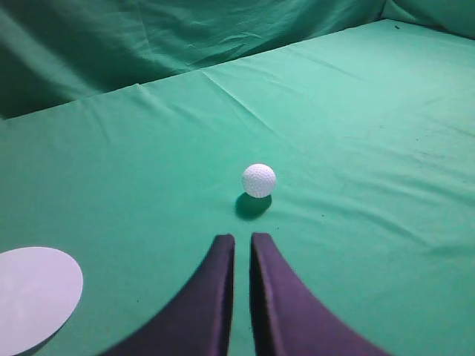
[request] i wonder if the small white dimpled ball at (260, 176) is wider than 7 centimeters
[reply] No.
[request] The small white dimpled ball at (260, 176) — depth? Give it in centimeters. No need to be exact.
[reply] 41 centimeters.
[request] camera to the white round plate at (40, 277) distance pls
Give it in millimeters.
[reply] 353 millimeters.
